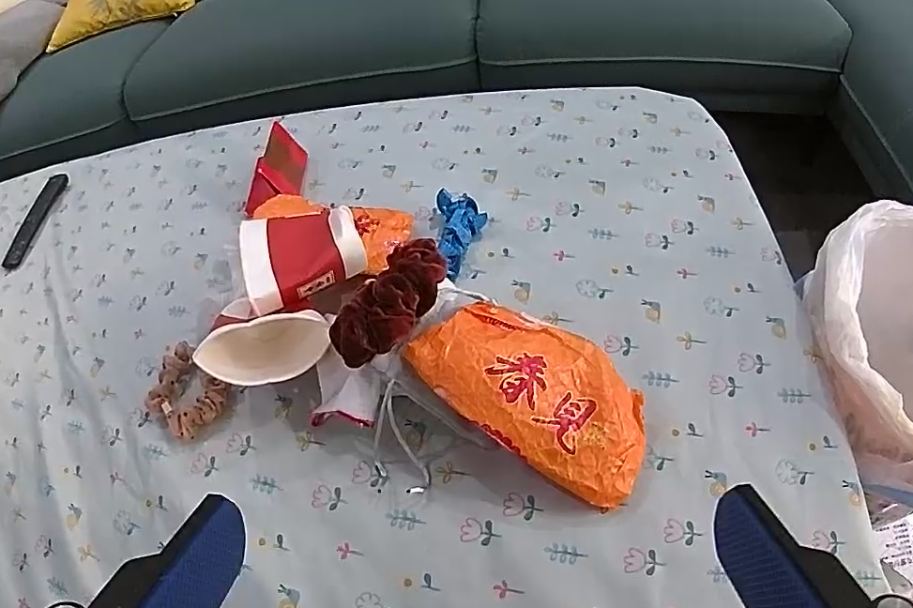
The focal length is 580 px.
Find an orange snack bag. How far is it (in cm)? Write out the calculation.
Pixel: (538, 386)
Edge pixels: (446, 319), (641, 463)
Span in the image = sqrt((641 - 446)^2 + (463 - 319)^2) = 242 px
Real span: about 14.4 cm
Depth = focal length * real span / span in the image = 580 * 14.4 / 242 = 34.5 cm
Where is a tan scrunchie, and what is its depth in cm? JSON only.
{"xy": [189, 419], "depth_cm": 37.2}
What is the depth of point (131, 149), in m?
0.623
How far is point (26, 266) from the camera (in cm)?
52.1
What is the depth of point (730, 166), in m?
0.496
